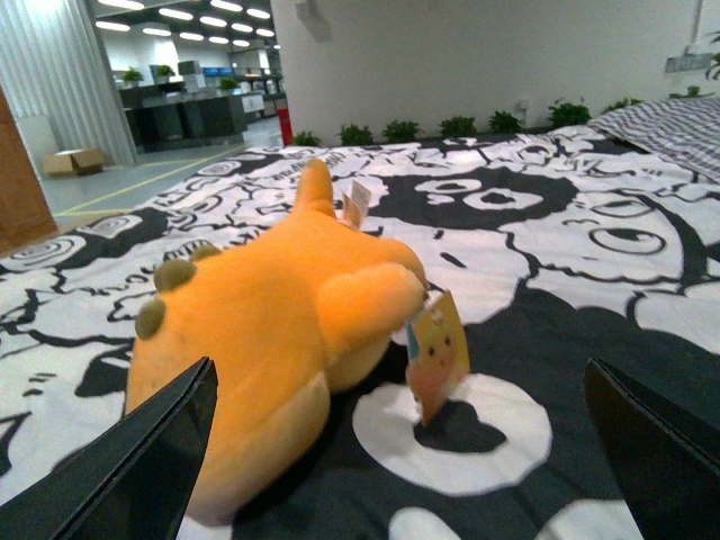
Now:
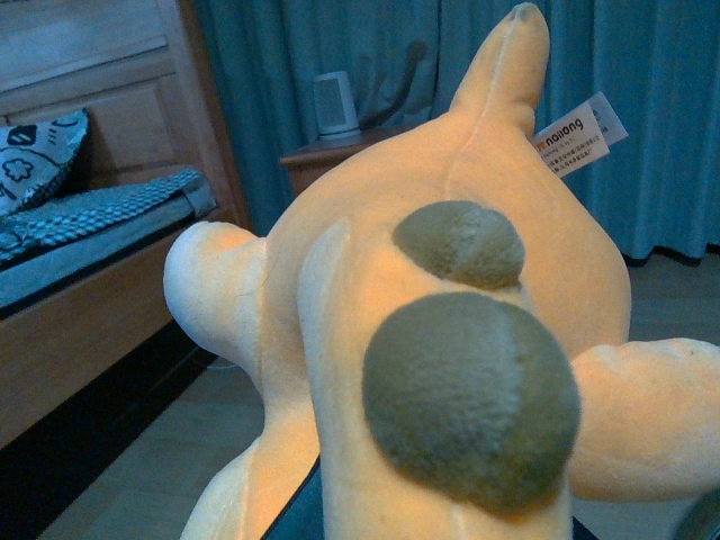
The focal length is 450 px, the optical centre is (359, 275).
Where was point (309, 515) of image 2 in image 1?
on the gripper
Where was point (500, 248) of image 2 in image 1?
moved
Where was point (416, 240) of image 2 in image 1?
moved
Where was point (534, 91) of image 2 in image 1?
moved
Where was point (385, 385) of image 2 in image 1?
moved
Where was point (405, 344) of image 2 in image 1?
moved
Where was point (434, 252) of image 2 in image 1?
moved
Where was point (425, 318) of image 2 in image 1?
moved
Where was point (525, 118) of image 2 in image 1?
moved
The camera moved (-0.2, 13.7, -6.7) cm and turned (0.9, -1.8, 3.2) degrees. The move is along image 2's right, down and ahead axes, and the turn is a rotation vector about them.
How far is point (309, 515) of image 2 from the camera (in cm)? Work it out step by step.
In image 1: it moves with the camera, so can't triangulate
Depth by eye ≈ 7.1 cm
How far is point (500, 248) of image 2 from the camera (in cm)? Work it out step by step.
In image 1: it moved, so can't triangulate
Depth by eye ≈ 6.2 cm
